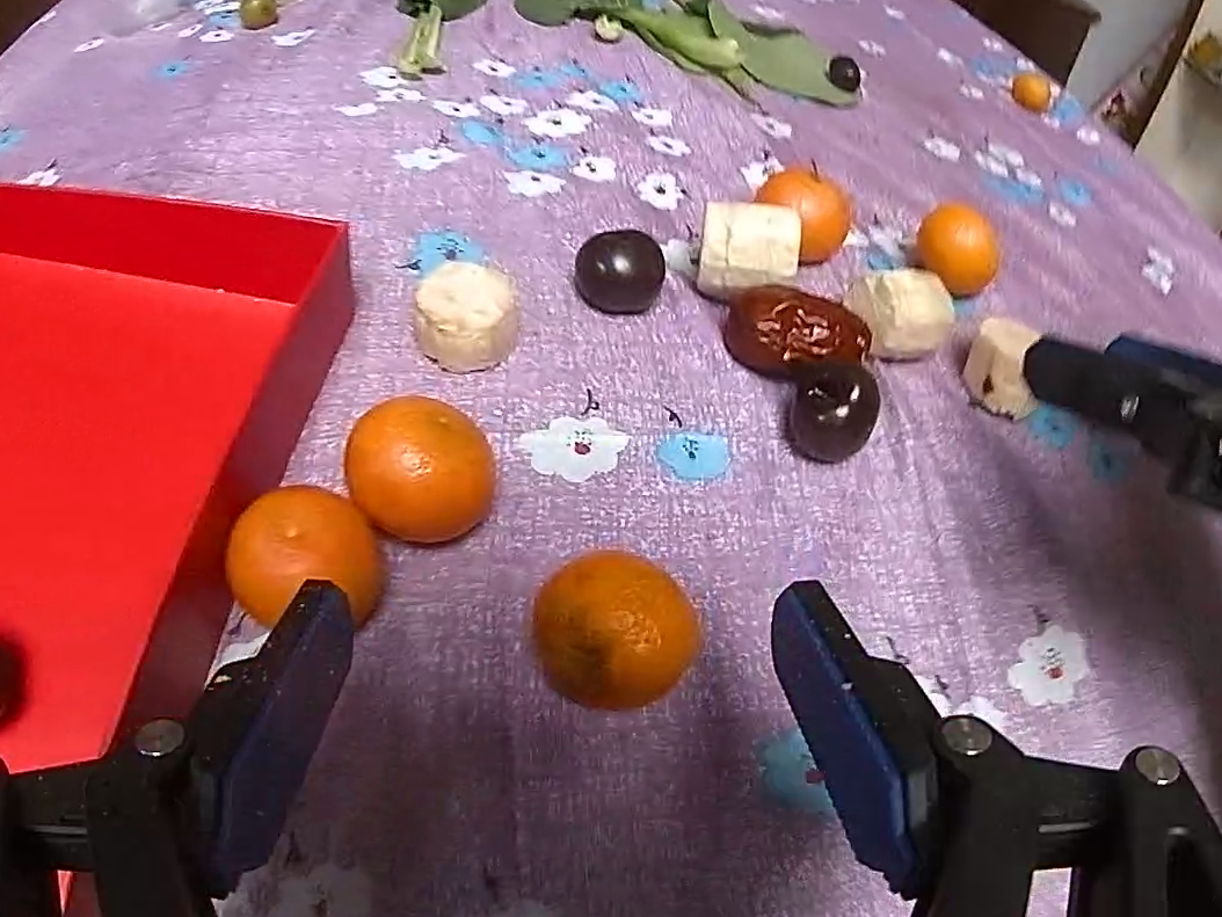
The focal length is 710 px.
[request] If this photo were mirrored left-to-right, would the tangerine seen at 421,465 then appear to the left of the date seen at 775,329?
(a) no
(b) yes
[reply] a
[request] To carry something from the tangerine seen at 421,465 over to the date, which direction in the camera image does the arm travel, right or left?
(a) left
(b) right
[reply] b
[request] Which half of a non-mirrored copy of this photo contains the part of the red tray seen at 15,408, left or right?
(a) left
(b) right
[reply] a
